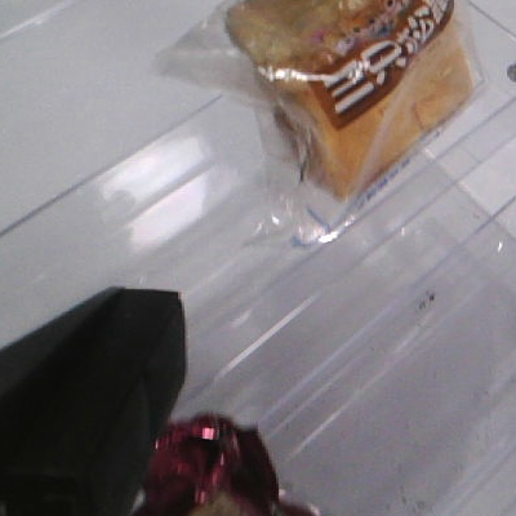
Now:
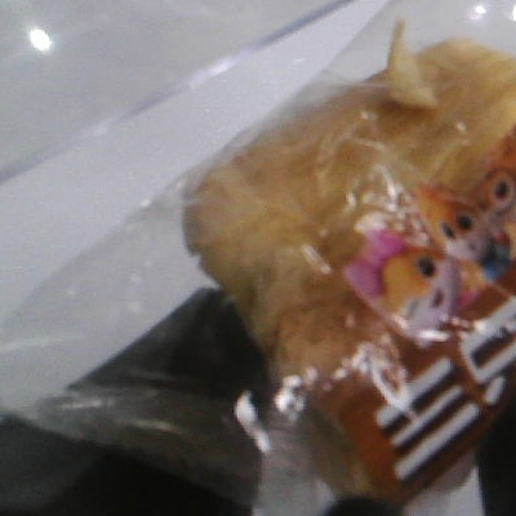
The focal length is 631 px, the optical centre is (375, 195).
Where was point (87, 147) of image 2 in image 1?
[97, 38]
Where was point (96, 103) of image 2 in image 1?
[100, 4]
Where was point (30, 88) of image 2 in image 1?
out of view
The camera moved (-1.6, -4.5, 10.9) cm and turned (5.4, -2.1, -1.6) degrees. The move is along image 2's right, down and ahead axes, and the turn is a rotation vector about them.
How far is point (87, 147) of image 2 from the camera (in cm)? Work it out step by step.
Same point in image 1: (97, 38)
Lens distortion: small
Without the rotation = (97, 38) rotated by (-5.4, 2.1, 1.6) degrees = (133, 95)
Parallax in y = 95 − 147 = -52 px
Pixels from centre = 95 − 195 = -100 px
Depth = (focal length × move down − pixels from centre × move ahead) / parallax = (631 × (-4.5) − (-100) × 10.9) / (-52) = (-2839.5 − (-1090)) / (-52) = -1749.5 / (-52) = 33.6 cm
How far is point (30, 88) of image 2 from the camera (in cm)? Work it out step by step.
Same point in image 1: out of view, so can't triangulate
Estimated depth ≈ 37.0 cm
